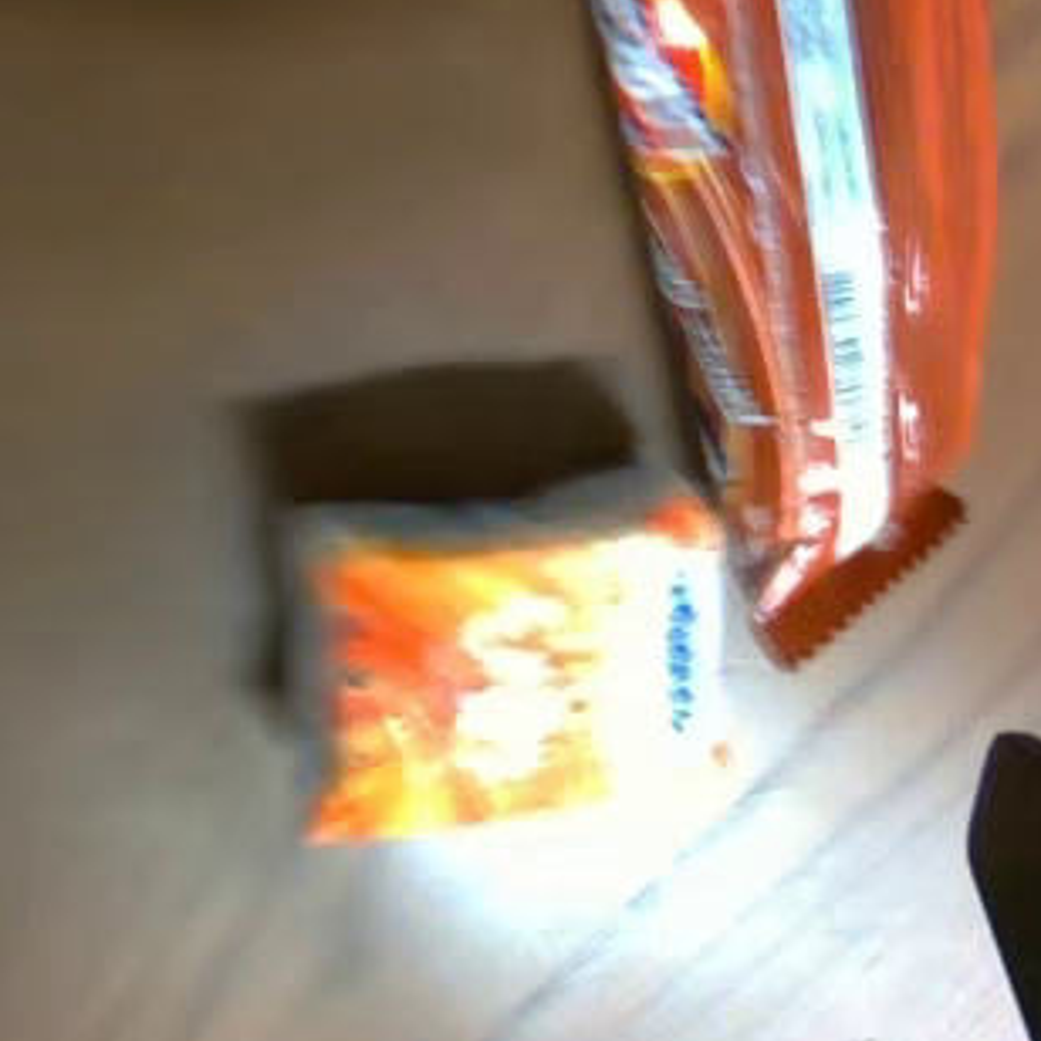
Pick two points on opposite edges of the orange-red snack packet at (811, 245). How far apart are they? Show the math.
Real span ~ 5.8 cm
Opposite edges: (655, 257), (992, 232)
Span in the image = sqrt((992 - 655)**2 + (257 - 232)**2) = 338 px
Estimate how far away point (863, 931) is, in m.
0.243
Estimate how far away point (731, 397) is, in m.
0.185
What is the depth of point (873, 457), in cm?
18.9
